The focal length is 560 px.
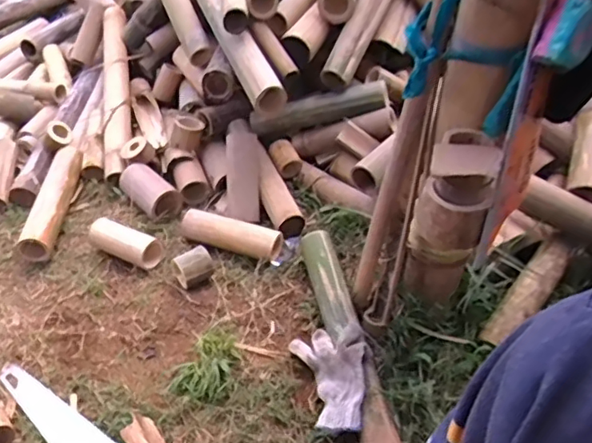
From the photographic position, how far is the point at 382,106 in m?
1.179

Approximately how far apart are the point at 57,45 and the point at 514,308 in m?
1.460

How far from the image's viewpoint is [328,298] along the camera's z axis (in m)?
0.959

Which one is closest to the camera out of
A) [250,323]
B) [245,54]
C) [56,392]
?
[56,392]

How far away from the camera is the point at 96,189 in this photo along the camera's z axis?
123.9 centimetres

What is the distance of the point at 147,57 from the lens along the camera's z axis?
1.497 meters

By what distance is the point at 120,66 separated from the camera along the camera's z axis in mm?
1389

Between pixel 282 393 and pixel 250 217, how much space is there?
37.4 centimetres

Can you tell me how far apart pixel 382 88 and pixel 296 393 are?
0.633 meters

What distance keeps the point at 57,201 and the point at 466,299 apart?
0.812 m

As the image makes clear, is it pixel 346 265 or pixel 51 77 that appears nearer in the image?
pixel 346 265

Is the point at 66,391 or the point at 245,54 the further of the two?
the point at 245,54

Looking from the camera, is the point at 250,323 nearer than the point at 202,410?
No

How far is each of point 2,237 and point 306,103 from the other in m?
0.703

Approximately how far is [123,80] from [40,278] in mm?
577

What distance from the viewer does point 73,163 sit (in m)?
1.250

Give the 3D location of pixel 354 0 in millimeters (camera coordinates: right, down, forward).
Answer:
(117, -459, 1201)

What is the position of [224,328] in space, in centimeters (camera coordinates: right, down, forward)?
(-12.5, 18.6, 96.8)

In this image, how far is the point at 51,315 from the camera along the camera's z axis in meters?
0.965

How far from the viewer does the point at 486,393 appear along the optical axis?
253mm

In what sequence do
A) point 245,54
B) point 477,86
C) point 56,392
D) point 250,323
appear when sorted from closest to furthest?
point 477,86 → point 56,392 → point 250,323 → point 245,54

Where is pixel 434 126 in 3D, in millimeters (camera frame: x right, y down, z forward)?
(176, -122, 758)

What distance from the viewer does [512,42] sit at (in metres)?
0.626
